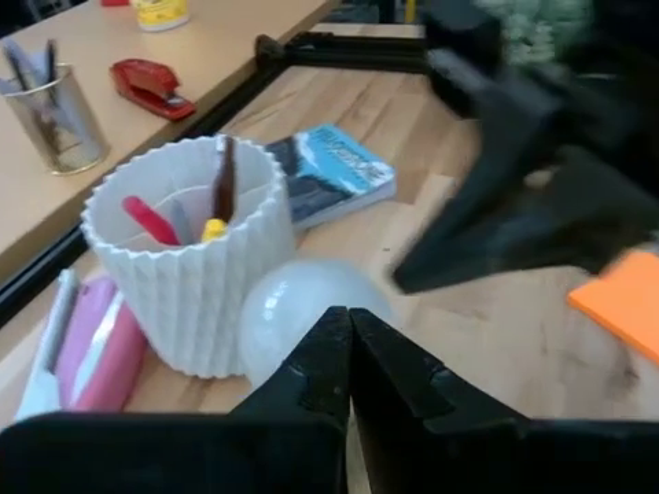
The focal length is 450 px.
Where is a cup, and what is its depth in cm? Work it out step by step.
Position in the image: (186, 283)
Edge pixels: (128, 302), (287, 204)
Size in the image = sqrt((287 - 128)^2 + (302 - 204)^2) = 187 px
Real size: about 10.5 cm
Distance = focal length * real size / size in the image = 450 * 10.5 / 187 = 25.3 cm
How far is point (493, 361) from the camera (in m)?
0.283
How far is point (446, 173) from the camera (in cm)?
43.3
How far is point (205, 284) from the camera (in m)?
0.232
